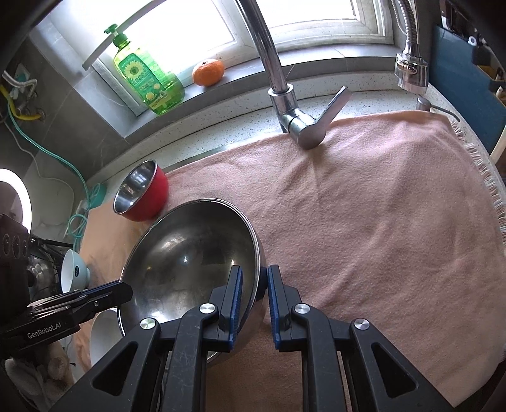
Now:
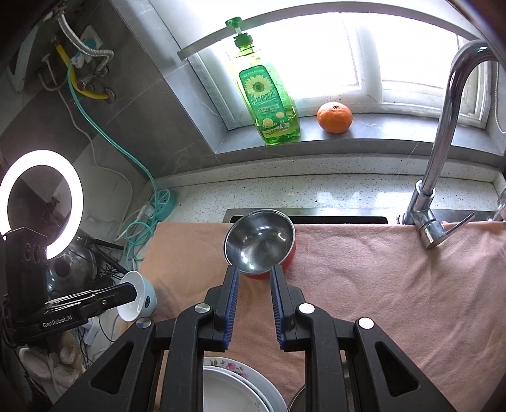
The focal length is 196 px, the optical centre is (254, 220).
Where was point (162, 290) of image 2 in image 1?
[92, 263]
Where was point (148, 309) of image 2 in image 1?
[80, 278]
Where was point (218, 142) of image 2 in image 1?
[126, 128]
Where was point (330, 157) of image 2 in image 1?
[210, 107]
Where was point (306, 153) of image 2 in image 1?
[191, 112]
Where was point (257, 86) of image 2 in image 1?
[133, 70]
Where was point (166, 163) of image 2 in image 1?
[93, 160]
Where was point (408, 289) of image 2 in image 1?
[283, 192]
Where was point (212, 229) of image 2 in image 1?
hidden
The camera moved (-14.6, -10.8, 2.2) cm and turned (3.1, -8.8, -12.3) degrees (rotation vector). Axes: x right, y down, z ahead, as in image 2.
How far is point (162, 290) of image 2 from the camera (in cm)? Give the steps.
In image 1: (92, 263)
Lens distortion: too large to triangulate
Depth by eye ≈ 36.7 cm
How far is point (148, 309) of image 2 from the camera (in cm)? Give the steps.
In image 1: (80, 278)
Lens distortion: too large to triangulate
Depth by eye ≈ 30.7 cm
